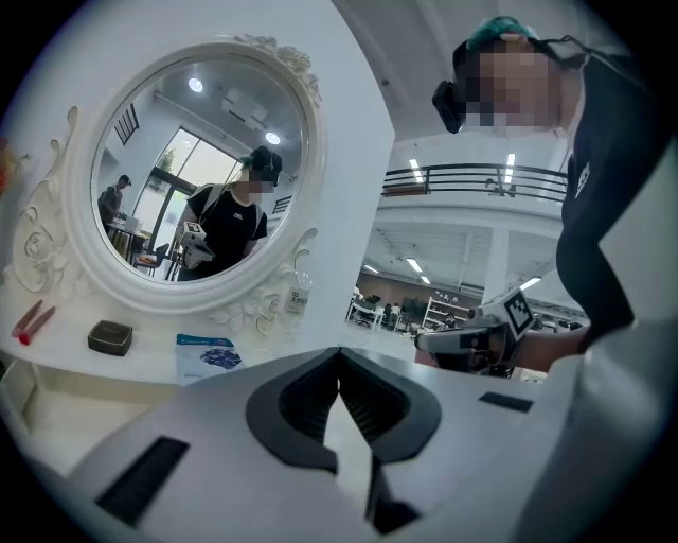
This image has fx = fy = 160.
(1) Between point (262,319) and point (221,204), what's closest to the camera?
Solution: Point (221,204)
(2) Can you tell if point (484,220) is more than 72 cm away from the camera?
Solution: Yep
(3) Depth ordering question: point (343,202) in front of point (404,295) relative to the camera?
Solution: Yep
